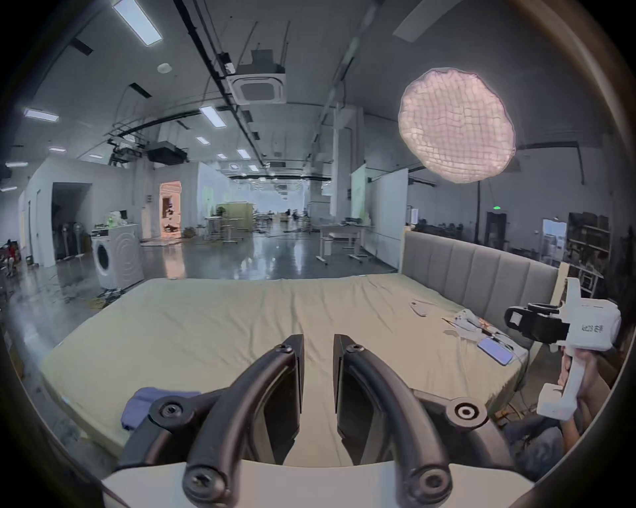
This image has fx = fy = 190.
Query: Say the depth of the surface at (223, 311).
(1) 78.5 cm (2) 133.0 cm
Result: (1) 78.5 cm
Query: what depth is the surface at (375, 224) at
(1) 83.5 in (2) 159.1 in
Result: (2) 159.1 in
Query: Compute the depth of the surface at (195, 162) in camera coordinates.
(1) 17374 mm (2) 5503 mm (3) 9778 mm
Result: (2) 5503 mm
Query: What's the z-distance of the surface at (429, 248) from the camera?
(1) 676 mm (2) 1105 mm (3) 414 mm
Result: (2) 1105 mm
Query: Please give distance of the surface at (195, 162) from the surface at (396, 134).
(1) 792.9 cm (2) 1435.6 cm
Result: (1) 792.9 cm
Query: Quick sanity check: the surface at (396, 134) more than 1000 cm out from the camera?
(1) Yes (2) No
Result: (2) No
